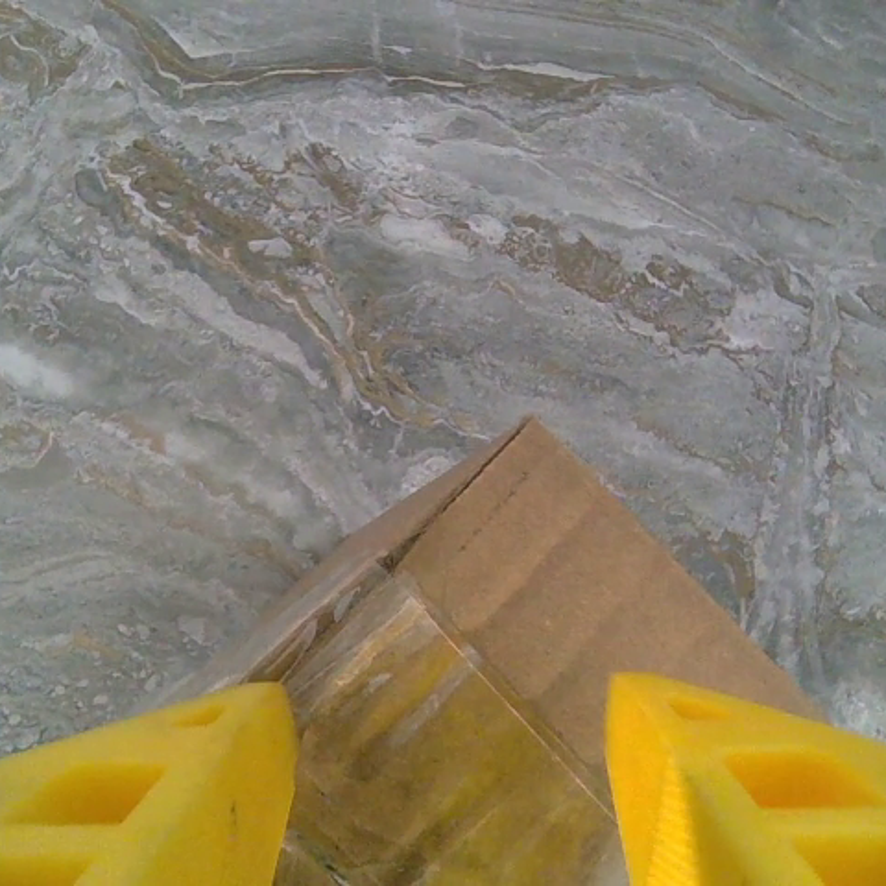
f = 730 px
the box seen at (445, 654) up/down from approach axis (gripper frame)	Up: 0.5 cm.
gripper advance to level with the box	0.6 cm.
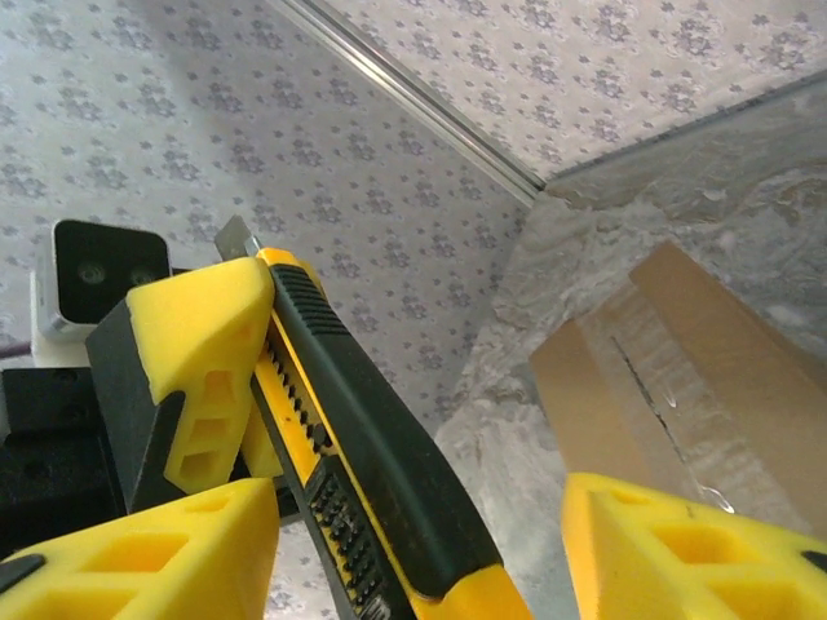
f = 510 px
gripper advance to level with the box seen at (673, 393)	15.5 cm.
